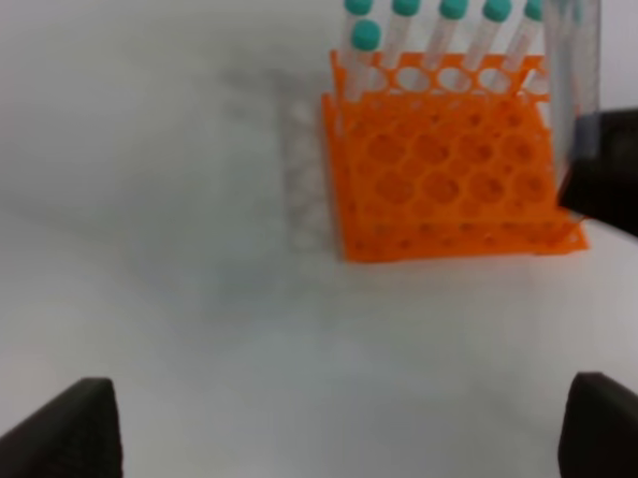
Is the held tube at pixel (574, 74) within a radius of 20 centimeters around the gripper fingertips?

Yes

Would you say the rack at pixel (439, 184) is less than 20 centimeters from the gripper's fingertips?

No

